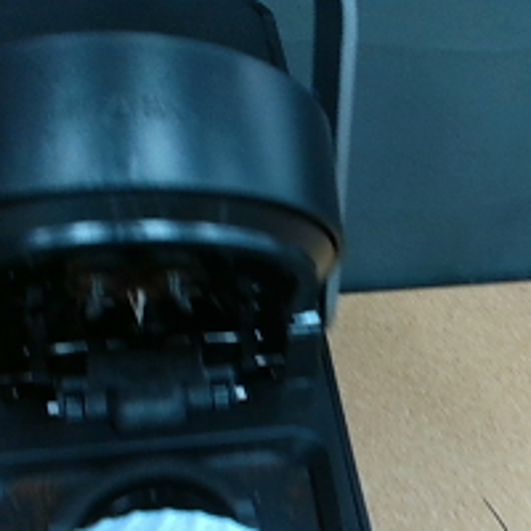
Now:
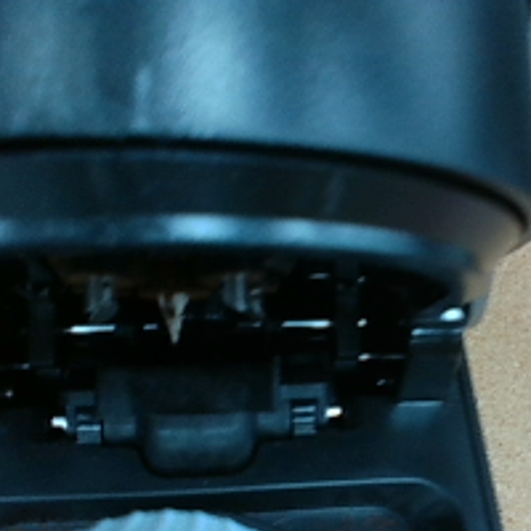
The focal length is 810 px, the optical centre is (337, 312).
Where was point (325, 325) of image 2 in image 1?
[235, 344]
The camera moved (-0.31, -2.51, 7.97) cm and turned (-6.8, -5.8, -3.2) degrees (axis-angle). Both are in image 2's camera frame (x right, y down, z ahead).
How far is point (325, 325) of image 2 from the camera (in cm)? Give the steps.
In image 1: (235, 344)
Lens distortion: small
With the camera's turn undone = (235, 344) rotated by (6.8, 5.8, 3.2) degrees = (318, 244)
Parallax in y = 244 − 325 = -81 px
Pixels from centre = 244 − 312 = -68 px
Depth = (focal length × move down − pixels from centre × move ahead) ÷ parallax = (810 × (-2.51) − (-68) × 7.97) ÷ (-81) = (-2033.1 − (-541.96)) ÷ (-81) = -1491.14 ÷ (-81) = 18.4 cm
